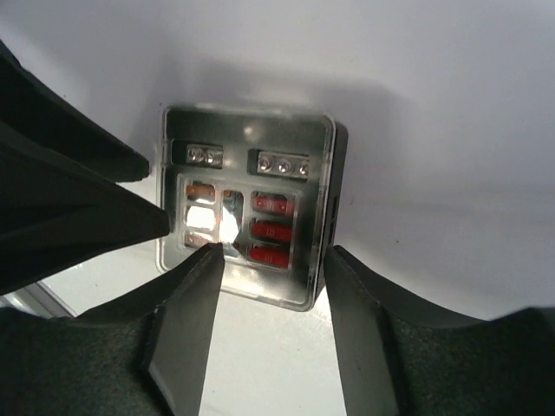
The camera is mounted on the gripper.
Query: How far is it, along the gripper's heading, from the fingertips to the fuse box located at [249, 182]?
1) 5.9 centimeters
2) 3.1 centimeters
Result: 2
Query: What's the sideways correction so the jaws line up with the fuse box located at [249, 182]?
Result: Left by 0.8 centimeters
